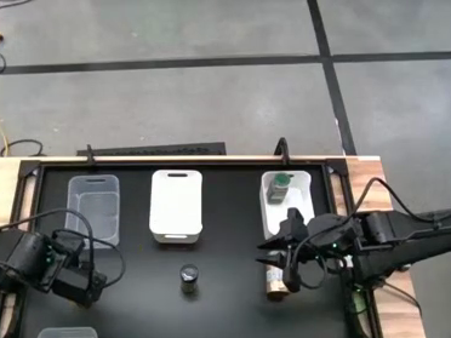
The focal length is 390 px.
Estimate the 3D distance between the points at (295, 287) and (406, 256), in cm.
30.0
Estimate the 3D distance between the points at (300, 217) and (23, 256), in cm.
55.9
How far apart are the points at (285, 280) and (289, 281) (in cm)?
0.7
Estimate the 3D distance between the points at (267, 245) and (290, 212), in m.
0.089
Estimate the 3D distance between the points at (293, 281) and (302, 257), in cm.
6.3
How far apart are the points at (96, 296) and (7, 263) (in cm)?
21.0
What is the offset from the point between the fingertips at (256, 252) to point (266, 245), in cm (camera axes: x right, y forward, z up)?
2.2, 0.0, 1.6
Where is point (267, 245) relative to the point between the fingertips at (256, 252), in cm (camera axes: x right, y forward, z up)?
2.4, -0.1, 1.6
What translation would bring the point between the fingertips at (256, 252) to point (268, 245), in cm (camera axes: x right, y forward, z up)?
2.7, -0.1, 1.6
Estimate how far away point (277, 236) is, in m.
0.836
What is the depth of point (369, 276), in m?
0.893
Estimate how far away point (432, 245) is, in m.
0.821
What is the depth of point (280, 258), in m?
0.789
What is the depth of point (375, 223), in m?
0.706
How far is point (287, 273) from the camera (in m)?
0.754
